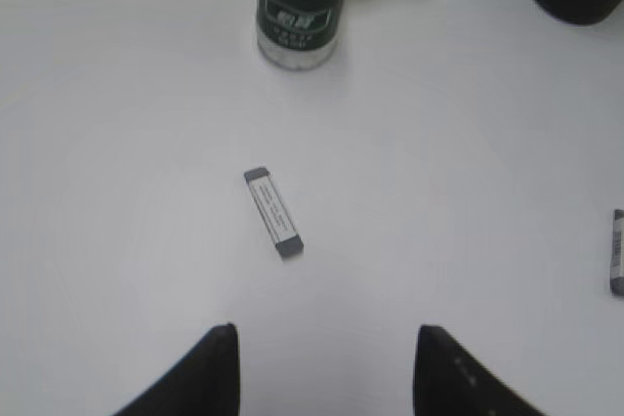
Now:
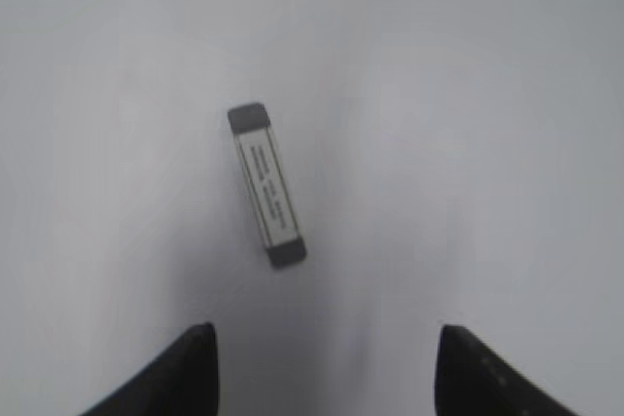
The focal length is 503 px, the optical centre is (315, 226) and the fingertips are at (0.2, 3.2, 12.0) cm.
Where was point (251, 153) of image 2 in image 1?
[259, 190]
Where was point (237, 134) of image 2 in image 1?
[249, 181]
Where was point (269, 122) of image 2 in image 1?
[270, 173]
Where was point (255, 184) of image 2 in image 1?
[265, 207]
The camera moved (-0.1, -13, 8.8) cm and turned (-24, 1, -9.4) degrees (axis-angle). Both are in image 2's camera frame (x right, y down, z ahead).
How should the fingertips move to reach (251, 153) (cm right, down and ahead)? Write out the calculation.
In image 1: (259, 190)
Lens distortion: small
Without the rotation = (259, 190) rotated by (24, -1, 9.4) degrees = (268, -53)
Shift in y = -53 - 153 = -206 px
Pixels from centre = -53 - 226 = -279 px
Depth = (focal length * move down - pixels from centre * move ahead) / shift = (503 * (-13) - (-279) * 8.8) / (-206) = (-6539 - (-2455.2)) / (-206) = -4083.8 / (-206) = 19.8 cm
Right of the camera = (x - centre x) * depth / focal length = (251 - 315) * 19.8 / 503 = -2.5 cm
Down from the camera = (y - centre y) * depth / focal length = (153 - 226) * 19.8 / 503 = -2.9 cm
From the fingertips = (right, down, depth) - fingertips = (-2.5, -2.9, 19.8) - (0.2, 3.2, 12.0) = (-2.7, -6.1, 7.8) cm
Would the fingertips close on that exact spot? no
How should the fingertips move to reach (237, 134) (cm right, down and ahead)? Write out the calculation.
In image 1: (249, 181)
Lens distortion: small
Without the rotation = (249, 181) rotated by (24, -1, 9.4) degrees = (258, -67)
Shift in y = -67 - 134 = -201 px
Pixels from centre = -67 - 226 = -293 px
Depth = (focal length * move down - pixels from centre * move ahead) / shift = (503 * (-13) - (-293) * 8.8) / (-201) = (-6539 - (-2578.4)) / (-201) = -3960.6 / (-201) = 19.7 cm
Right of the camera = (x - centre x) * depth / focal length = (237 - 315) * 19.7 / 503 = -3.1 cm
Down from the camera = (y - centre y) * depth / focal length = (134 - 226) * 19.7 / 503 = -3.6 cm
From the fingertips = (right, down, depth) - fingertips = (-3.1, -3.6, 19.7) - (0.2, 3.2, 12.0) = (-3.3, -6.8, 7.7) cm
Would the fingertips close on that exact spot? no
